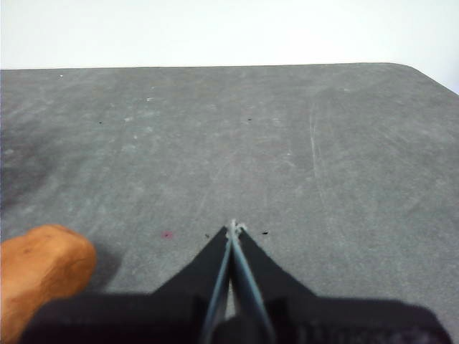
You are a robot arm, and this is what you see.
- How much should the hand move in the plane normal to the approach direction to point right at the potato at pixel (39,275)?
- 0.119 metres left, 0.059 metres down.
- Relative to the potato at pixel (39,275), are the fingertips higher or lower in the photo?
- Higher.
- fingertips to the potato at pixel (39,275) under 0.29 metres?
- Yes.
